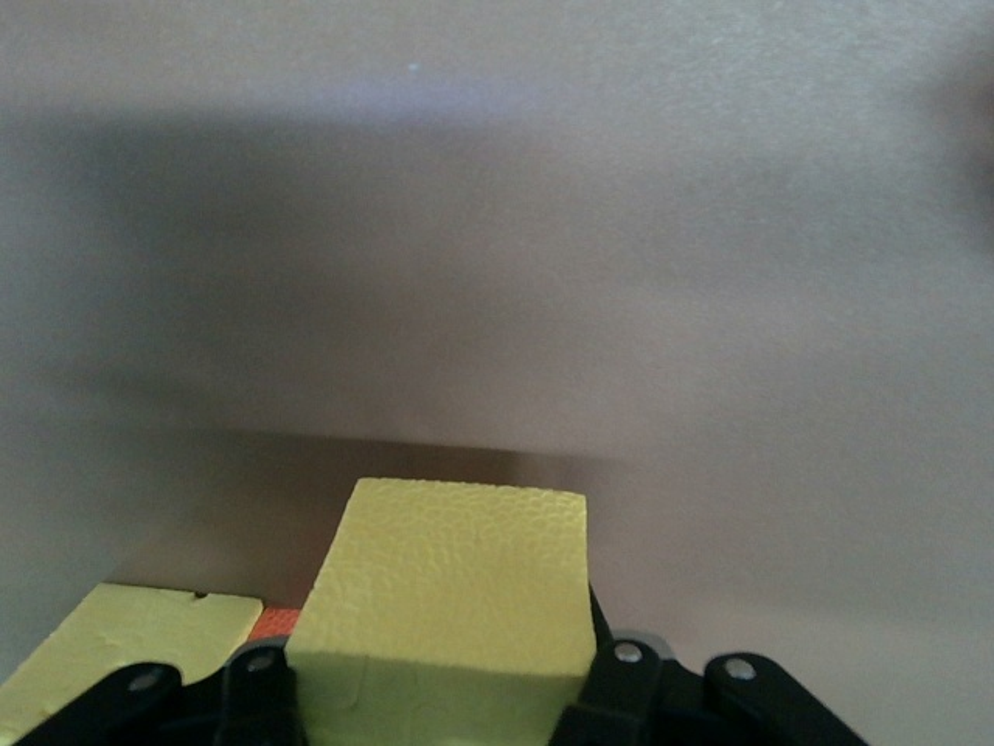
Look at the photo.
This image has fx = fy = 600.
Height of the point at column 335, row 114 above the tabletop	0 cm
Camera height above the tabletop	16 cm
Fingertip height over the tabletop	4 cm
